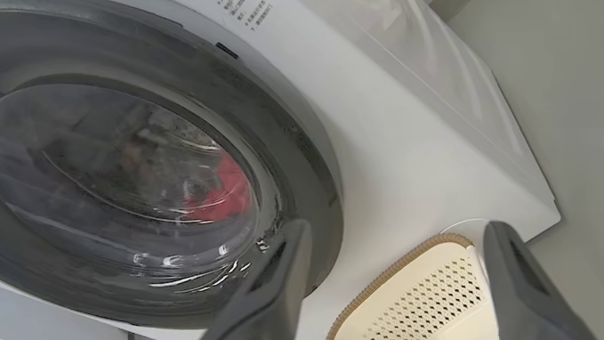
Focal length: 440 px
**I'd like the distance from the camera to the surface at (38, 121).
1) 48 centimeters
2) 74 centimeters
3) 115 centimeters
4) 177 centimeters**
1

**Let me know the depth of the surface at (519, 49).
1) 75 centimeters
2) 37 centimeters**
1

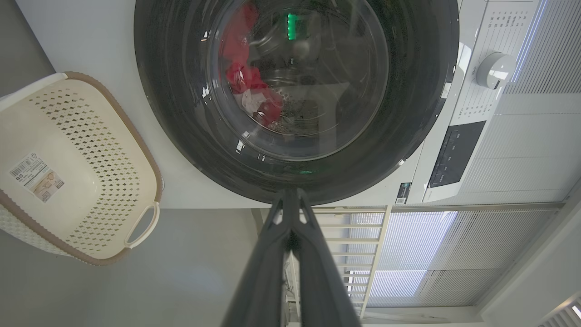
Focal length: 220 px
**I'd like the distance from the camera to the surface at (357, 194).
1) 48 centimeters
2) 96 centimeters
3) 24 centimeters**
1

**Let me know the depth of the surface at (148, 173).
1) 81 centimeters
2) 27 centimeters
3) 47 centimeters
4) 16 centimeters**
3

